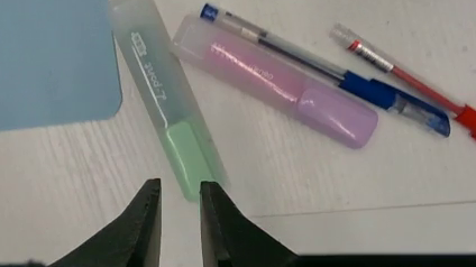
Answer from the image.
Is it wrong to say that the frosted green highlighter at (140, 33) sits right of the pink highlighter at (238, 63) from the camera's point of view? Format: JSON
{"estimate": "yes"}

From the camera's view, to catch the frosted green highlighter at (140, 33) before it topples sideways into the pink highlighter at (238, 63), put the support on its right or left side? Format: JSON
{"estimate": "right"}

